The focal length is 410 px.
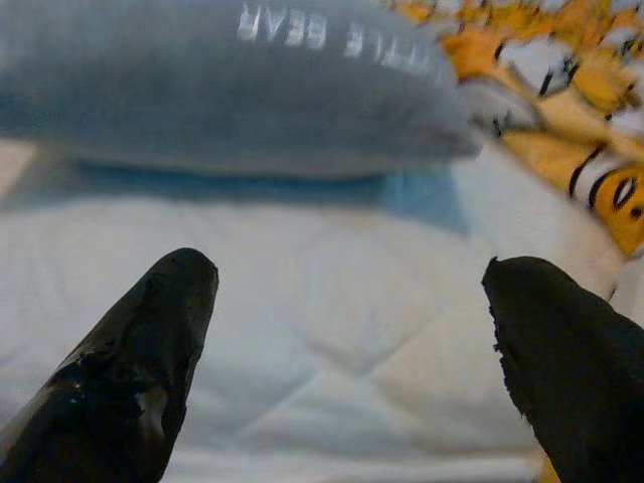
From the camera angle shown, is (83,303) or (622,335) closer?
(622,335)

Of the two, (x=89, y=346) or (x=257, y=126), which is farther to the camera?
(x=257, y=126)

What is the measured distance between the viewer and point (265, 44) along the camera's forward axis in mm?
265

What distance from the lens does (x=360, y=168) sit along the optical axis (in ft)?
1.029

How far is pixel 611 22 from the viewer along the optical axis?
69.9 cm

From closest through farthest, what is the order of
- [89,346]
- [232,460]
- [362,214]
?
[89,346] → [232,460] → [362,214]

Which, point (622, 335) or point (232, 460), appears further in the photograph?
point (232, 460)

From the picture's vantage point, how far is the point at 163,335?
0.071 metres

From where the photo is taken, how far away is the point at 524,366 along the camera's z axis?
0.084 metres

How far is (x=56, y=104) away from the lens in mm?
272

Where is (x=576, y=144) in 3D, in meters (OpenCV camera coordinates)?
(0.242, -0.089, 0.383)

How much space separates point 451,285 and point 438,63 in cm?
16.2

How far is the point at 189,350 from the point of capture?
8.0 cm

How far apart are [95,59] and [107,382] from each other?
268 millimetres

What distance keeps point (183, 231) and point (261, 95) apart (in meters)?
0.132

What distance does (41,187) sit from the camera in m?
0.366

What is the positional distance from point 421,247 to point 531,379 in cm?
25.8

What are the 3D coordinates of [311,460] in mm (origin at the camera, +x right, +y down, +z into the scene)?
(-6, 143, 261)

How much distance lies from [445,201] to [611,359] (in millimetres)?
321

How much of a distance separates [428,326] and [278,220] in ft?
0.484

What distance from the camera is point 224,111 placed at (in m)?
0.276

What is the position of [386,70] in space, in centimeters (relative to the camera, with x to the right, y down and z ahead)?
(4.3, -11.0, 26.7)

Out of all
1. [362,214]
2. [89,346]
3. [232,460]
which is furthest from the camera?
[362,214]
